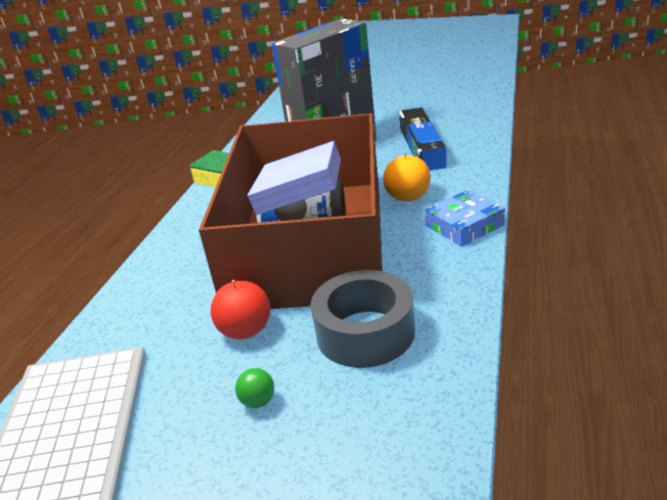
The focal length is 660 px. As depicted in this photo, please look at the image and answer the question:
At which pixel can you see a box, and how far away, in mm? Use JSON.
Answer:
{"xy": [325, 72], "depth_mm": 1044}

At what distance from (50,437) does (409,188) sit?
0.557 m

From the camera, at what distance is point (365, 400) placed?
0.659 m

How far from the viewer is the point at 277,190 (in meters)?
0.782

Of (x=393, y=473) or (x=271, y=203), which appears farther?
(x=271, y=203)

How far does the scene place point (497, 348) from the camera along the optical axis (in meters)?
0.698

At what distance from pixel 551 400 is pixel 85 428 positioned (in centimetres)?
147.8

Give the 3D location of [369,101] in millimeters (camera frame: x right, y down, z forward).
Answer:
(63, -257, 1135)

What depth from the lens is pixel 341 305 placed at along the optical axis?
0.758 metres

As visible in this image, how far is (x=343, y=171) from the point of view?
1.025 meters

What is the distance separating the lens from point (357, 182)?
40.74 inches

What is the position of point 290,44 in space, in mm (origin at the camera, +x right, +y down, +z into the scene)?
(-66, -315, 1008)

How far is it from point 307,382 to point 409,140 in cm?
56.3

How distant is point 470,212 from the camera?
0.882 m

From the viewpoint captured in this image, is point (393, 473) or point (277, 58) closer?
point (393, 473)

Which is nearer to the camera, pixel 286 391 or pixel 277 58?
pixel 286 391

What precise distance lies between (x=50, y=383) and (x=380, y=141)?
692mm

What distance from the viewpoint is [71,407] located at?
68.2 centimetres
